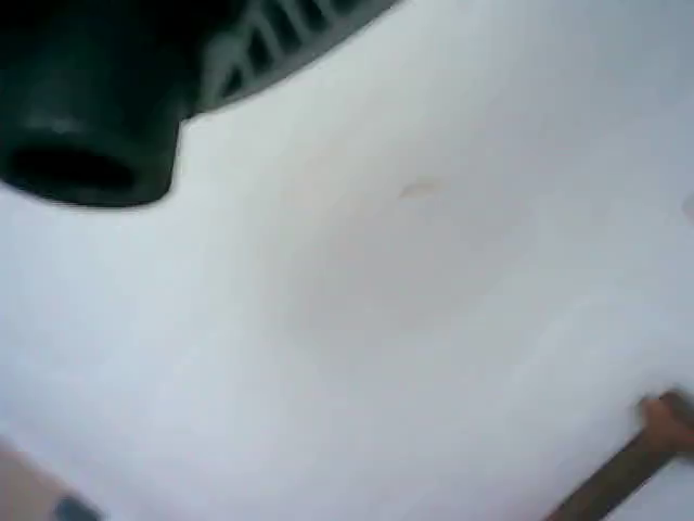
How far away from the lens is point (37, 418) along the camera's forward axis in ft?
0.72

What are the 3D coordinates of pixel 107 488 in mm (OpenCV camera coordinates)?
(-113, 102, 220)

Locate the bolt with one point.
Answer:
(630, 467)

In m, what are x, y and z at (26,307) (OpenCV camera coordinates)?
(-0.159, 0.022, 0.234)

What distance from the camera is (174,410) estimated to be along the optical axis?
24.0 centimetres

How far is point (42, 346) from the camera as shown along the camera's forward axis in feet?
0.76

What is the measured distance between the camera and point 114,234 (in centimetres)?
25.4

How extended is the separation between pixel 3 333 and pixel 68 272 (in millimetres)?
39

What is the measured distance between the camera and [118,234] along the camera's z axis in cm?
25.4

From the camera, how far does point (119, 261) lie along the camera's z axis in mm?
252

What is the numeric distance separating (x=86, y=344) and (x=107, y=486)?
0.07m

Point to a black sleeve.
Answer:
(91,130)

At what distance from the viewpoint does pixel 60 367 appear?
0.756ft

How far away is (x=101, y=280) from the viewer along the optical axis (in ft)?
0.81
